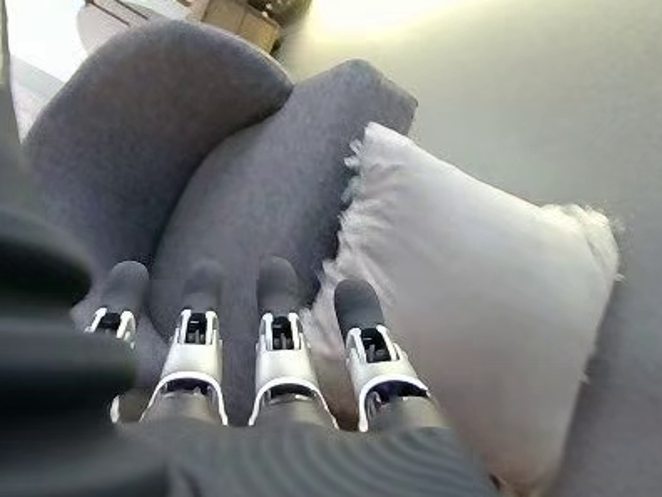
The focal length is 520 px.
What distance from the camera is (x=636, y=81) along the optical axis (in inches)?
35.64

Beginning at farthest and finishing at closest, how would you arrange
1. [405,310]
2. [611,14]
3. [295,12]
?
[295,12] > [611,14] > [405,310]

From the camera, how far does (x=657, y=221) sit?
81.1cm

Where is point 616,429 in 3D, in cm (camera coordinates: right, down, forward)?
(32.6, 20.6, 76.0)

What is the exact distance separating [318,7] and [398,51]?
0.667m

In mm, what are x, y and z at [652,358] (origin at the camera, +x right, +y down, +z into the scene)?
(372, 122, 760)

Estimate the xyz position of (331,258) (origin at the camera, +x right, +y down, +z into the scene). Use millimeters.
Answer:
(-2, 14, 787)

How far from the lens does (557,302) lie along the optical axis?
0.746 meters

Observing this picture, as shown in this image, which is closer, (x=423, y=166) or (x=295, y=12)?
(x=423, y=166)

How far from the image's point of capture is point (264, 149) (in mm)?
894

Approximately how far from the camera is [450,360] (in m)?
0.699

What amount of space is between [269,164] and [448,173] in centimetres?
28.3

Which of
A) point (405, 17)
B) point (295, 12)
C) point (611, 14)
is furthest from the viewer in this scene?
point (295, 12)

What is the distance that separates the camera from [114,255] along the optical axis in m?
1.096

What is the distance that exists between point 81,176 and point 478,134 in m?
0.854

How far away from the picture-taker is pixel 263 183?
0.851 metres

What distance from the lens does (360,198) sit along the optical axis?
75.9 centimetres

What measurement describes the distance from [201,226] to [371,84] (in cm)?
41.1

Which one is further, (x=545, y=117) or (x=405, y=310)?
(x=545, y=117)

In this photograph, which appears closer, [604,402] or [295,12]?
[604,402]

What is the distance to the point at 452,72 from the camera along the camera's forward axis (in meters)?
1.224

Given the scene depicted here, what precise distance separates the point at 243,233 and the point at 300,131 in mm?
192

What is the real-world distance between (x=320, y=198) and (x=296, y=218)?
0.046m
